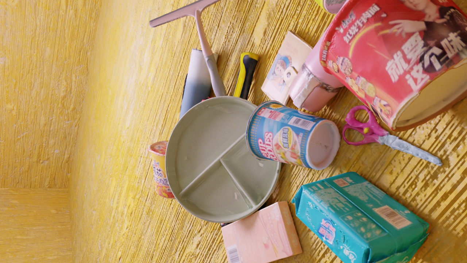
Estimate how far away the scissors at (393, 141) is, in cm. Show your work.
Opposite edges: (342, 136), (440, 160)
Actual size parallel to the image plane ≈ 12.3 cm
Size in pixels = sqrt((440 - 342)^2 + (160 - 136)^2) = 101 px
Focal length ≈ 330 px
Distance from the camera = focal length * actual size / size in pixels = 330 * 12.3 / 101 = 40.2 cm
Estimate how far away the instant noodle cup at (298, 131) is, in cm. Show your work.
Opposite edges: (247, 122), (336, 153)
Actual size parallel to the image plane ≈ 13.9 cm
Size in pixels = sqrt((336 - 247)^2 + (153 - 122)^2) = 94 px
Distance from the camera = focal length * actual size / size in pixels = 330 * 13.9 / 94 = 48.8 cm
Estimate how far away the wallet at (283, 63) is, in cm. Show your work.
Opposite edges: (300, 38), (271, 100)
Actual size parallel to the image plane ≈ 11.5 cm
Size in pixels = sqrt((300 - 271)^2 + (100 - 38)^2) = 68 px
Distance from the camera = focal length * actual size / size in pixels = 330 * 11.5 / 68 = 55.8 cm
